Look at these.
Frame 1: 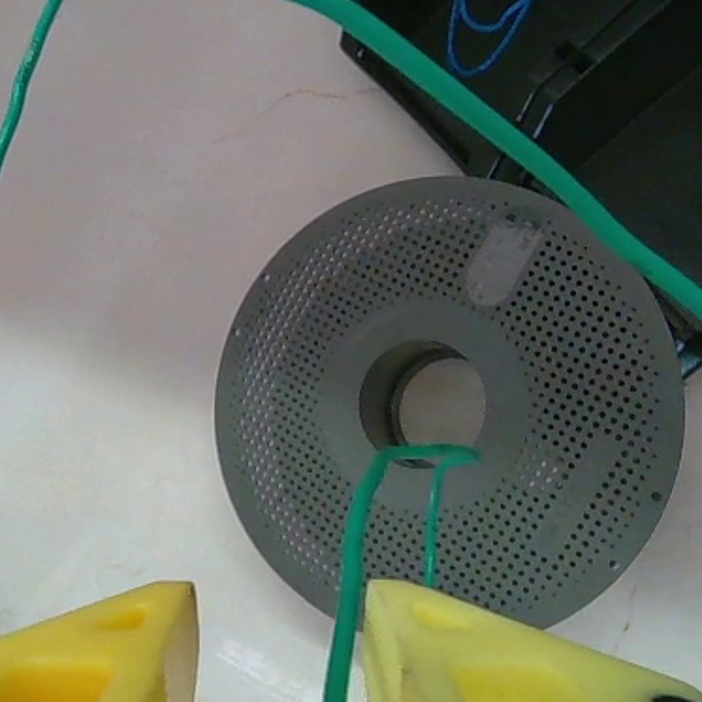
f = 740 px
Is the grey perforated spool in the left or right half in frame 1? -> Right
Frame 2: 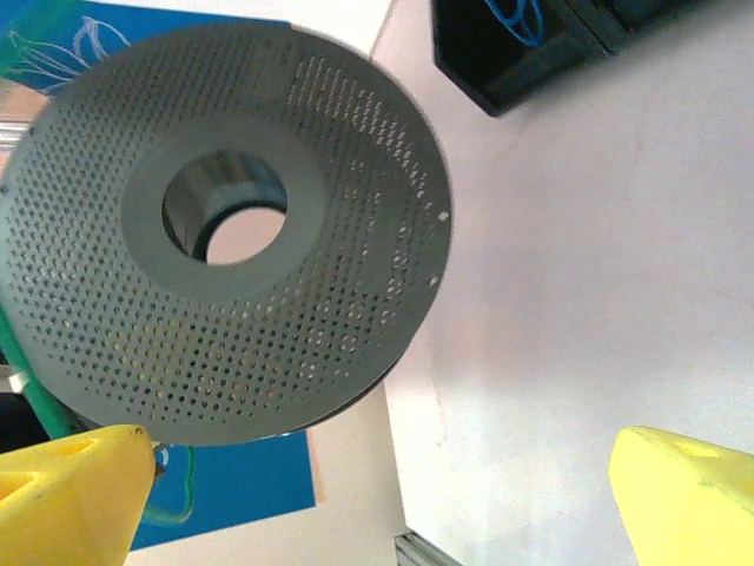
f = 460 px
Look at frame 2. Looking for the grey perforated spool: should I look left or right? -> Left
